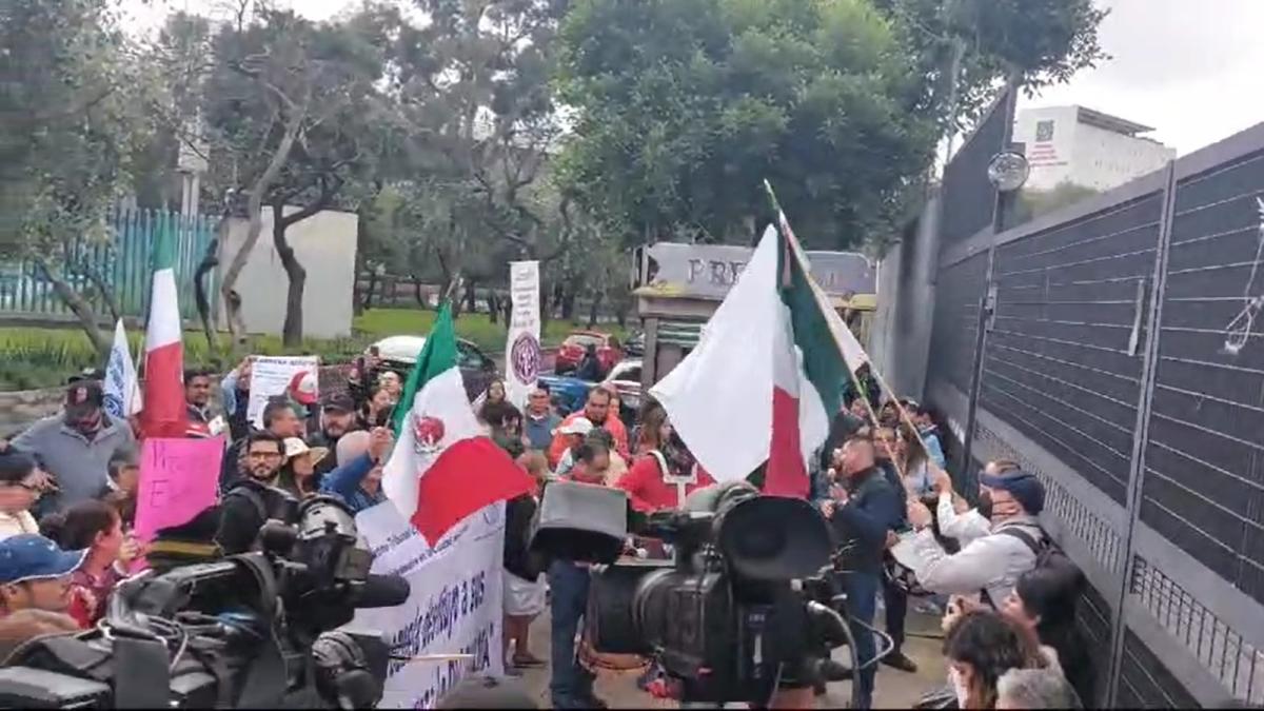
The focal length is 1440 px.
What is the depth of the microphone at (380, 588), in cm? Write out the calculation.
Opposite edges: (359, 593), (410, 593)
True size parallel to the image plane ~ 16.3 cm
Apparent size = 410 - 359 = 51 px
Depth = focal length * true size / apparent size = 1440 * 16.3 / 51 = 460.2 cm
